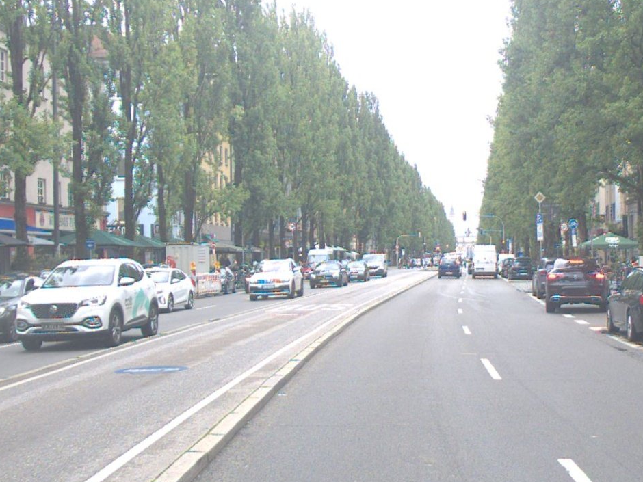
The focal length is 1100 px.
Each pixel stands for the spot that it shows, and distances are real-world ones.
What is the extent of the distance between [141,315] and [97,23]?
32800mm

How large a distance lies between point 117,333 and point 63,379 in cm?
755

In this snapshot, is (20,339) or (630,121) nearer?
(20,339)

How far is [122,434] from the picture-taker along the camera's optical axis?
940 centimetres

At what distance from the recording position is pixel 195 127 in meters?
73.9

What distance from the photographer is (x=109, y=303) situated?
71.4ft

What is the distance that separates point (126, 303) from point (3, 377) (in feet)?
20.3

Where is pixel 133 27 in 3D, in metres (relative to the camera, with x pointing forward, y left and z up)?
(61.93, 10.33, 11.27)

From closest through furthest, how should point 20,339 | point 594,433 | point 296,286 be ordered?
point 594,433 < point 20,339 < point 296,286

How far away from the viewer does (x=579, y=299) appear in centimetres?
3284

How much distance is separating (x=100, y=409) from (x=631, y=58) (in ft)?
97.9

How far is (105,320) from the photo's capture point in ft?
71.0

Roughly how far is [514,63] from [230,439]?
7293 cm

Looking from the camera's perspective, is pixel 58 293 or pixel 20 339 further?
pixel 20 339

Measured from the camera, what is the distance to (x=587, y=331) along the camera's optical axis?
76.6ft

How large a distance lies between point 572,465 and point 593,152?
34.7 m

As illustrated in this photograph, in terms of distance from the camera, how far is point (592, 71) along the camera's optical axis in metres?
42.0

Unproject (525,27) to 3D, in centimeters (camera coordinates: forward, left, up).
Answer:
(7815, -1446, 1448)

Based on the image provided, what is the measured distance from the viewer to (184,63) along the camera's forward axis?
6765 centimetres

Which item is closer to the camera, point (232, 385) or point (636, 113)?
point (232, 385)

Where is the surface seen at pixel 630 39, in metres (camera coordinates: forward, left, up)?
(37.94, -10.73, 6.67)

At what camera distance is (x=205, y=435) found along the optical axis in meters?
9.18

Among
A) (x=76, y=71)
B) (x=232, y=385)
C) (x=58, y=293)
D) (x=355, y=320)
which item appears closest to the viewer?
(x=232, y=385)
